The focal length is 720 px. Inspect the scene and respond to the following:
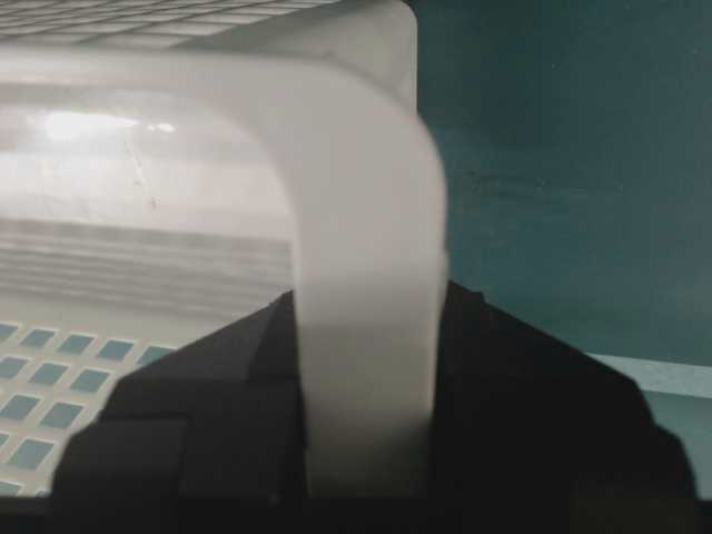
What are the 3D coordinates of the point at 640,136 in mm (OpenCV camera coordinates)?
(76, -37, 190)

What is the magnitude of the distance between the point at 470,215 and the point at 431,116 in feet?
0.106

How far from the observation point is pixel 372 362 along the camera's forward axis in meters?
0.094

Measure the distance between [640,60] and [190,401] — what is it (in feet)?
0.478

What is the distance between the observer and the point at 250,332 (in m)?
0.115

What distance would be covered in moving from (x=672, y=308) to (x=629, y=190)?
41 mm

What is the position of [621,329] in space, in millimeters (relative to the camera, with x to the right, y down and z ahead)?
(83, 16, 222)

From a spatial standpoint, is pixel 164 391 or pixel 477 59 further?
pixel 477 59

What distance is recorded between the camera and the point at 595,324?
224 mm

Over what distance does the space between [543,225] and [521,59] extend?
4.9cm

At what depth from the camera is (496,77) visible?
0.633 ft

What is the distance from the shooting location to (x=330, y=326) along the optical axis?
9.2 cm

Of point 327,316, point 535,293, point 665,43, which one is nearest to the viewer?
point 327,316

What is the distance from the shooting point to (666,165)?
19.2 centimetres

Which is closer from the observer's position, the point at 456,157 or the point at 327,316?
the point at 327,316

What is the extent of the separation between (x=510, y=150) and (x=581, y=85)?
26 mm

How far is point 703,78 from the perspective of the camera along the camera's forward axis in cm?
17.8

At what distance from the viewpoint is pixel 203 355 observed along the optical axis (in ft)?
0.345

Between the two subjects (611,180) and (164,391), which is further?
(611,180)

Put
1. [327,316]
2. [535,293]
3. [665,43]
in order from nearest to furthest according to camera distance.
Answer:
1. [327,316]
2. [665,43]
3. [535,293]

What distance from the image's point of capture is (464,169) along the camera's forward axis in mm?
210

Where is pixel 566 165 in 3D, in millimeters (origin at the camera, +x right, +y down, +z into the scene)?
(60, -31, 200)
